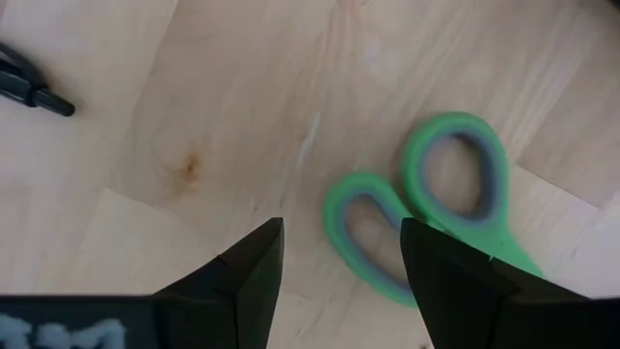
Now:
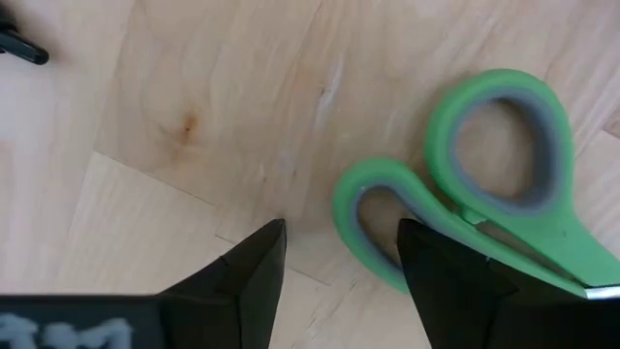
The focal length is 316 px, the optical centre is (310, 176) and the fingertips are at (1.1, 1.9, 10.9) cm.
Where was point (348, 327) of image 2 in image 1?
[330, 336]
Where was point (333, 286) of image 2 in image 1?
[315, 300]
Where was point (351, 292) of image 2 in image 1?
[330, 305]
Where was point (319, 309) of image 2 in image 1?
[303, 321]
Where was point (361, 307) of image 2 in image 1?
[340, 319]
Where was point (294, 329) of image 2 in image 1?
[283, 337]
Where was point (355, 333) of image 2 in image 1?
[338, 341]
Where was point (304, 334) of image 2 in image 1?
[292, 344]
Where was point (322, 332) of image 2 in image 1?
[307, 341]
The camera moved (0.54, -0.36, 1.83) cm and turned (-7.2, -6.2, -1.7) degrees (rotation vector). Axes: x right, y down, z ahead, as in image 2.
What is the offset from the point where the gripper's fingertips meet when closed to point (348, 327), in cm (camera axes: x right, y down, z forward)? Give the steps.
Match in image 1: (330, 336)
Lens distortion: small
With the camera's turn undone = (330, 336) rotated by (7.2, 6.2, 1.7) degrees = (359, 291)
Parallax in y = 291 - 327 = -36 px
Pixels from centre = 291 - 176 = 115 px
Depth = (focal length × move down - pixels from centre × move ahead) / parallax = (316 × (-0.36) - 115 × 1.83) / (-36) = (-113.76 - 210.45) / (-36) = -324.21 / (-36) = 9.0 cm
Right of the camera = (x - centre x) × depth / focal length = (348 - 310) × 9.0 / 316 = 1.1 cm
Down from the camera = (y - centre y) × depth / focal length = (327 - 176) × 9.0 / 316 = 4.3 cm
Offset = (right, down, depth) - fingertips = (1.1, 4.3, 9.0) - (1.1, 1.9, 10.9) = (0.0, 2.4, -1.9) cm
If I closed now, would that point be between the fingertips? maybe
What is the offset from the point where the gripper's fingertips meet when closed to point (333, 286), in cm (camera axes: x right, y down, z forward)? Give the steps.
Match in image 1: (315, 300)
Lens distortion: small
With the camera's turn undone = (315, 300) rotated by (7.2, 6.2, 1.7) degrees = (346, 257)
Parallax in y = 257 - 286 = -29 px
Pixels from centre = 257 - 176 = 81 px
Depth = (focal length × move down - pixels from centre × move ahead) / parallax = (316 × (-0.36) - 81 × 1.83) / (-29) = (-113.76 - 148.23) / (-29) = -261.99 / (-29) = 9.0 cm
Right of the camera = (x - centre x) × depth / focal length = (333 - 310) × 9.0 / 316 = 0.7 cm
Down from the camera = (y - centre y) × depth / focal length = (286 - 176) × 9.0 / 316 = 3.1 cm
Offset = (right, down, depth) - fingertips = (0.7, 3.1, 9.0) - (1.1, 1.9, 10.9) = (-0.4, 1.2, -1.9) cm
If I closed now, would that point be between the fingertips? yes
